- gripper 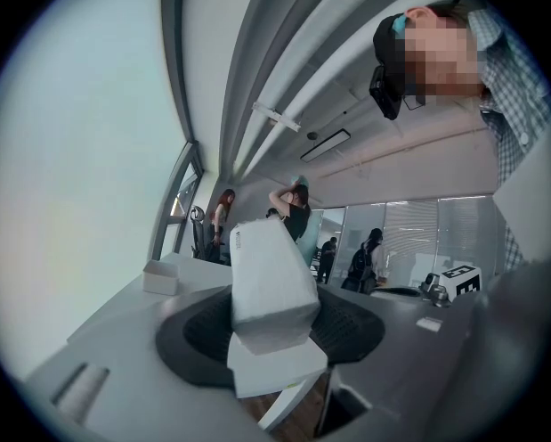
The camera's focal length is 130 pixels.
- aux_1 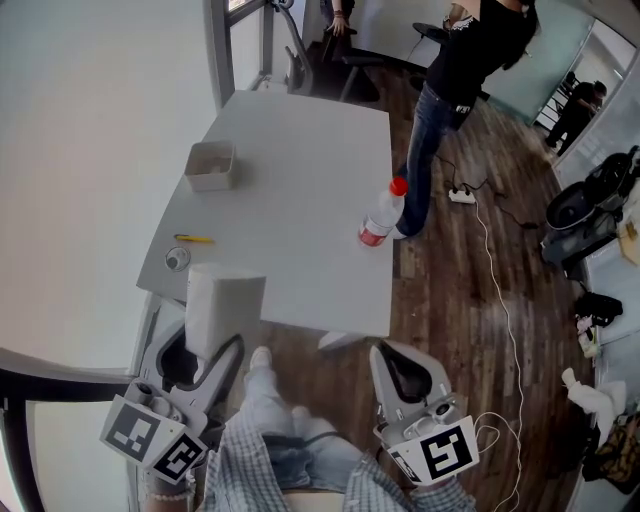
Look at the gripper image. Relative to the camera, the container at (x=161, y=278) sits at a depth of thirty-four centimetres.
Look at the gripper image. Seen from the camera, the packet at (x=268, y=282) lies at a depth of eight centimetres.
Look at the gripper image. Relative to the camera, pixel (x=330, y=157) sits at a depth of three hundred twenty-seven centimetres.
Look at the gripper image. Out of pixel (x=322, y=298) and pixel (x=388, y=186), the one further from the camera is pixel (x=388, y=186).
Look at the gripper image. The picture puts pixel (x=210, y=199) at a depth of two hundred fourteen centimetres.
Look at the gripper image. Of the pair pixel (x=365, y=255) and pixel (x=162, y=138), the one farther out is pixel (x=365, y=255).
